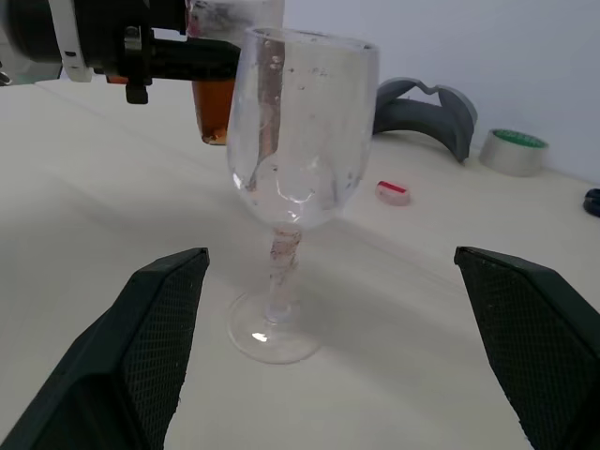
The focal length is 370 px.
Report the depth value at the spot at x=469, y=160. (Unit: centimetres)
Roughly 56.1cm

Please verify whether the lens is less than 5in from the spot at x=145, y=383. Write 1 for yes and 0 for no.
1

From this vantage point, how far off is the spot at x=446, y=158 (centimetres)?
Roughly 55.7cm

